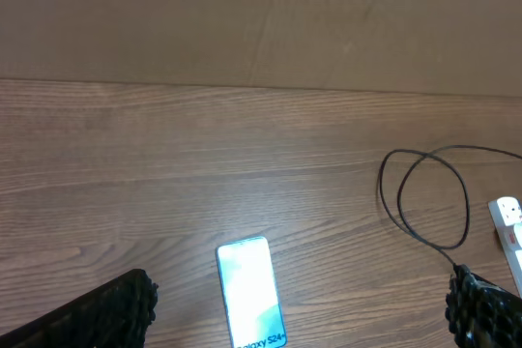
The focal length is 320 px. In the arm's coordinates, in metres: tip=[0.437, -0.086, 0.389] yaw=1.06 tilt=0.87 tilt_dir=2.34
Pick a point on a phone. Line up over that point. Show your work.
Phone: pixel (257, 328)
Spot straight below the gripper: (211, 290)
Error right in the image ≈ 0.067 m
Error up in the image ≈ -0.050 m
Image right, in the arm's axes = (cos(yaw), sin(yaw)) = (cos(1.06), sin(1.06)) = (0.489, 0.872)
Image up, in the arm's axes = (-sin(yaw), cos(yaw)) = (-0.872, 0.489)
Move = error right × image right + error up × image up = 0.067 × (0.489, 0.872) + (-0.050) × (-0.872, 0.489) = (0.076, 0.034) m
Goal = tip + move = (0.437, -0.086) + (0.076, 0.034) = (0.513, -0.052) m
Length of the move = √(0.076² + 0.034²) = 0.083 m
Lined up to begin with (within 0.02 m)? 0.083 ≥ 0.02, so no
